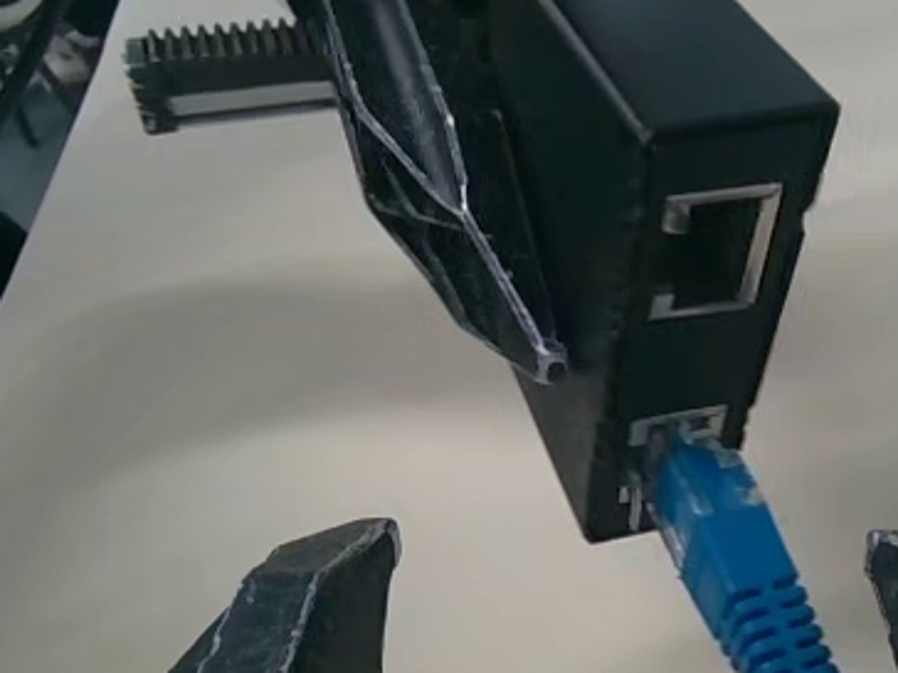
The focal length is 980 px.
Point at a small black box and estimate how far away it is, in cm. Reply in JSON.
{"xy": [674, 134], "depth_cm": 8.7}
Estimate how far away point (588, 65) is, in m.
0.093
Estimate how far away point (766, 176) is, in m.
0.093
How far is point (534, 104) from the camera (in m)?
0.104
